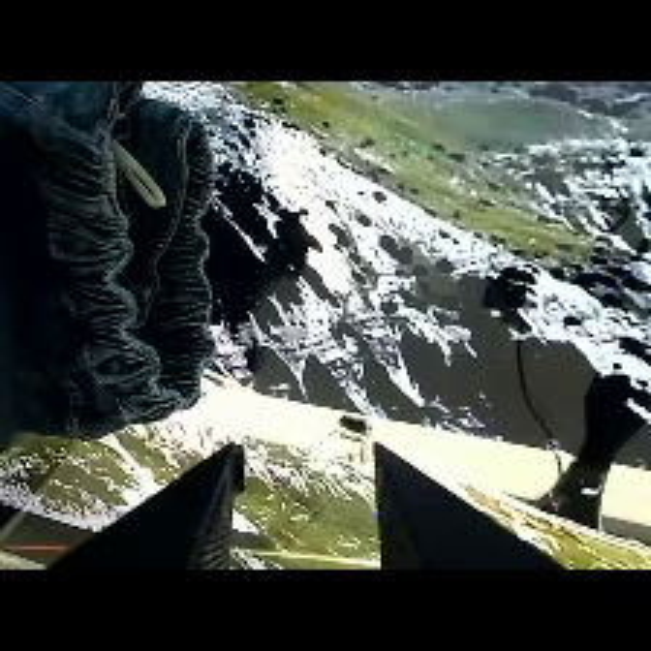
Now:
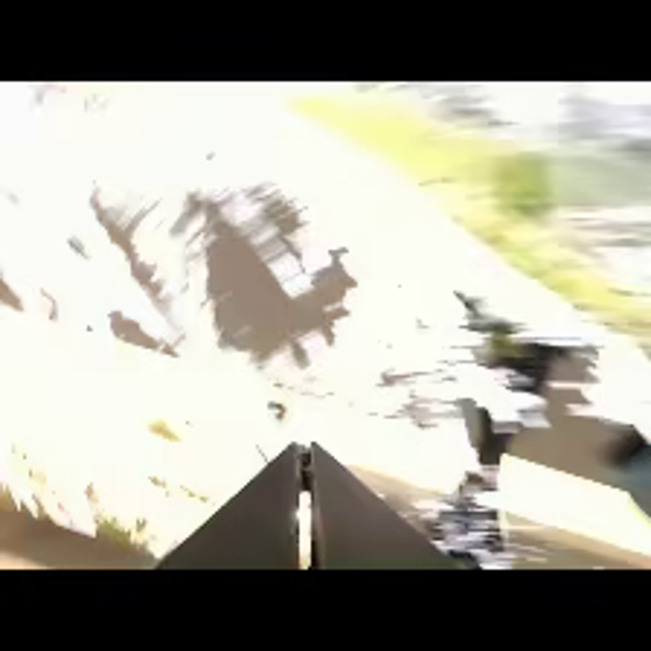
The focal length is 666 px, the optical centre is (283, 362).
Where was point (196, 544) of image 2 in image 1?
on the gripper
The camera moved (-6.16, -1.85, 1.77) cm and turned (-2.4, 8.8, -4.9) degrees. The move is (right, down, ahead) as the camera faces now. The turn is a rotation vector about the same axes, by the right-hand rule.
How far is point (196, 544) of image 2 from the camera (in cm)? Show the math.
Same point in image 1: it moves with the camera, so can't triangulate
Depth by eye ≈ 10.9 cm
